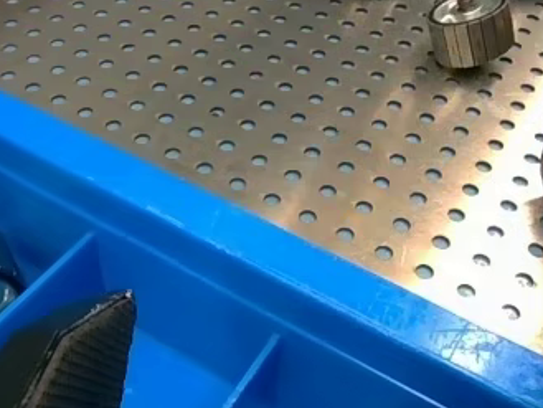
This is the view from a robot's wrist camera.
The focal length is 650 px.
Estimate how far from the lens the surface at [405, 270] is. ~21.6 cm.
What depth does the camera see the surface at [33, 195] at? ~17.6 cm.
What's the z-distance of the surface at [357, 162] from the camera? ~25.2 cm.
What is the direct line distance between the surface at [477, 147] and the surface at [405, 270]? ~7.3 cm.
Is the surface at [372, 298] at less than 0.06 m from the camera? No.
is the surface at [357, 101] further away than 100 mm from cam Yes.
